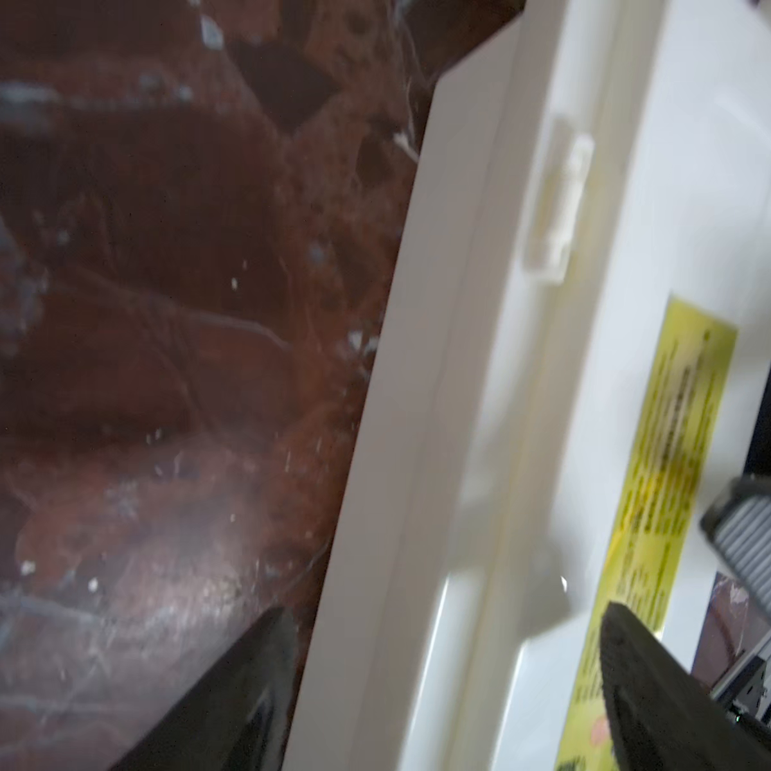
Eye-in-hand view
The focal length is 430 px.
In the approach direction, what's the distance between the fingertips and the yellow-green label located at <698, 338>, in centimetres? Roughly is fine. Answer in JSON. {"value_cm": 4}
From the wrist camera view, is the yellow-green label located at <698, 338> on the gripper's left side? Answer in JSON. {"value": false}
